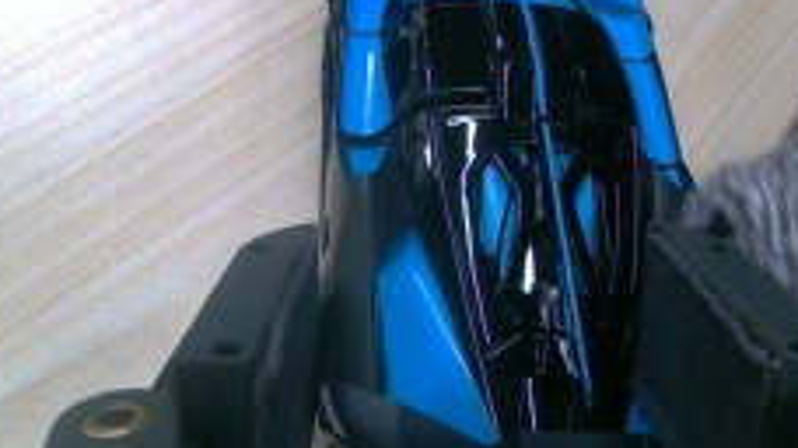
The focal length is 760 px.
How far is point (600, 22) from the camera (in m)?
0.131
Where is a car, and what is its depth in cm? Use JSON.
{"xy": [505, 173], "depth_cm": 10.0}
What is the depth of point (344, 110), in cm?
11.3
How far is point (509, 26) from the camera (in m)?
0.116
